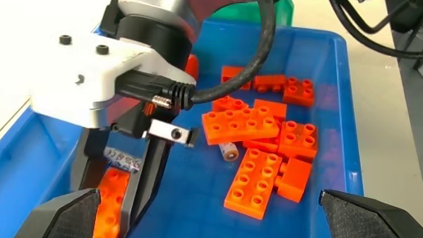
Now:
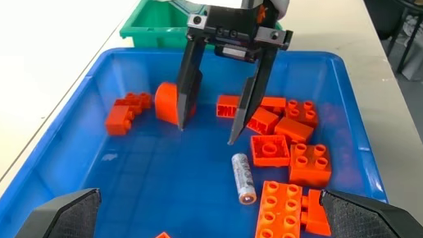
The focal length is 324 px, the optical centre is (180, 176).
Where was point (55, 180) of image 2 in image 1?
[56, 127]
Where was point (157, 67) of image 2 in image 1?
hidden
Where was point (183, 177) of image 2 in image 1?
hidden
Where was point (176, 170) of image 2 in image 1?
hidden
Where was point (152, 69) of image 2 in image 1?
hidden
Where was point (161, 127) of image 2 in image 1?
hidden
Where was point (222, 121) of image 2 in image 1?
hidden
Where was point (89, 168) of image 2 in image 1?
hidden
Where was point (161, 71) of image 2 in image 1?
hidden
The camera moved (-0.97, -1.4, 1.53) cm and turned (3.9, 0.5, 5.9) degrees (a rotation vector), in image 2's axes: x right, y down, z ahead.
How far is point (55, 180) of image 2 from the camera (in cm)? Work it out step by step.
Match in image 1: (56, 127)
Lens distortion: small
Without the rotation = (56, 127) rotated by (-3.9, -0.5, -5.9) degrees = (50, 162)
Parallax in y = 162 - 180 = -18 px
Pixels from centre = 162 - 176 = -14 px
Depth = (focal length × move down - pixels from centre × move ahead) / parallax = (324 × (-1.4) - (-14) × 1.53) / (-18) = (-453.6 - (-21.42)) / (-18) = -432.18 / (-18) = 24.0 cm
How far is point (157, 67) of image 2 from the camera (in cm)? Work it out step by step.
Match in image 1: hidden, so can't triangulate
Depth ≈ 32.4 cm
